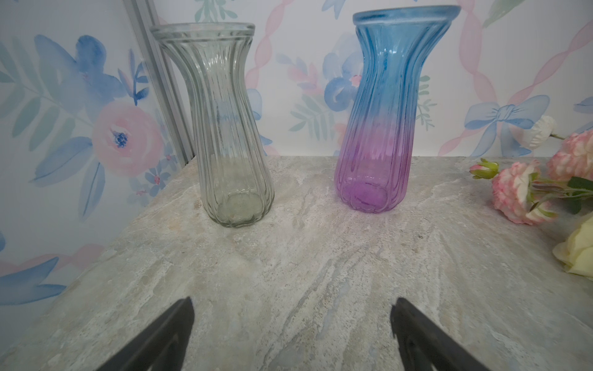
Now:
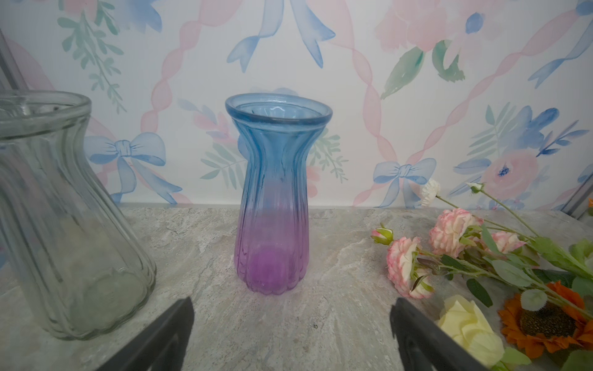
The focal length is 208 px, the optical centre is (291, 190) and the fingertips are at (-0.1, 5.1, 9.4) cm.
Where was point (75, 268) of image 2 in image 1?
[224, 180]
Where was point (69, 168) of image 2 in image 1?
[236, 77]
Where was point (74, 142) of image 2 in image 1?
[240, 54]
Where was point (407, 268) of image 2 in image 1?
[523, 190]
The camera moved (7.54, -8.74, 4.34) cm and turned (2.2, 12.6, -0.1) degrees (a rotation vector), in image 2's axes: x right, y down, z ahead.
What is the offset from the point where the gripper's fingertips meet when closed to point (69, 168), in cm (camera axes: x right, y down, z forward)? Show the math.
In image 1: (236, 77)
Lens distortion: small
Corrected for the turn = (236, 77) rotated by (-2.2, -12.6, 0.1) degrees = (185, 78)
Disparity in x = 185 - 69 = 116 px
Pixels from centre = 185 - 291 = -106 px
Depth = (focal length * move right - pixels from centre * move ahead) / disparity = (208 * 7.54 - (-106) * 4.34) / 116 = (1568.32 - (-460.04)) / 116 = 2028.36 / 116 = 17.5 cm
Right of the camera ~ -18.7 cm
Down from the camera ~ -1.7 cm
Offset = (right, down, depth) - fingertips = (-18.7, -1.7, 17.5) - (-0.1, 5.1, 9.4) = (-18.6, -6.8, 8.1) cm
Would the fingertips close on that exact spot? no
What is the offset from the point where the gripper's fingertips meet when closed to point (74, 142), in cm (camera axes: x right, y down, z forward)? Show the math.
In image 1: (240, 54)
Lens distortion: small
Corrected for the turn = (240, 54) rotated by (-2.2, -12.6, 0.1) degrees = (190, 54)
Disparity in x = 190 - 74 = 116 px
Pixels from centre = 190 - 291 = -101 px
Depth = (focal length * move right - pixels from centre * move ahead) / disparity = (208 * 7.54 - (-101) * 4.34) / 116 = (1568.32 - (-438.34)) / 116 = 2006.66 / 116 = 17.3 cm
Right of the camera ~ -18.1 cm
Down from the camera ~ -3.7 cm
Offset = (right, down, depth) - fingertips = (-18.1, -3.7, 17.3) - (-0.1, 5.1, 9.4) = (-18.0, -8.8, 7.9) cm
Would the fingertips close on that exact spot? no
